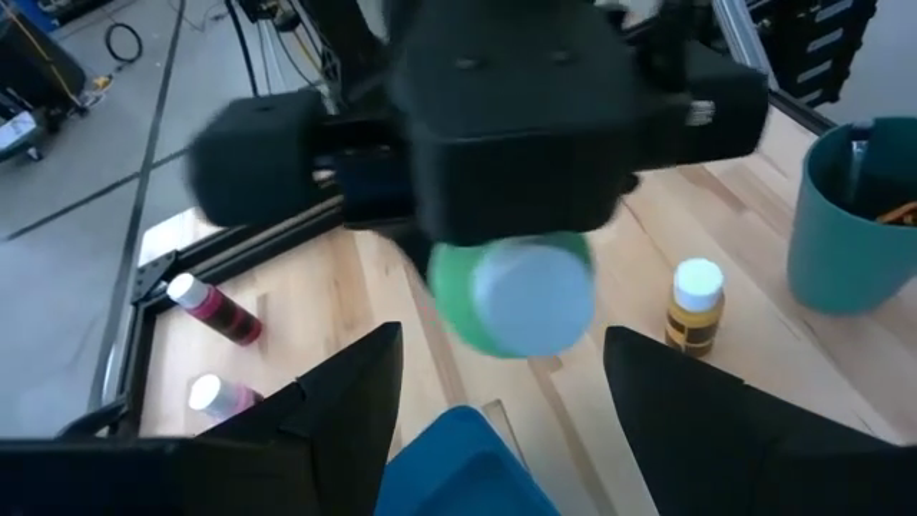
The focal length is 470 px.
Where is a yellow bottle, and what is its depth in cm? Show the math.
Pixel: (698, 300)
Edge pixels: (669, 301), (721, 312)
Apparent size = sqrt((721 - 669)^2 + (312 - 301)^2) = 53 px
Actual size: about 3.1 cm
Distance = focal length * actual size / apparent size = 470 * 3.1 / 53 = 27.5 cm
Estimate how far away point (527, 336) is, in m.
0.115
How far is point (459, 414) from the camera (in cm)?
31.5
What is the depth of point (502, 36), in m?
0.100
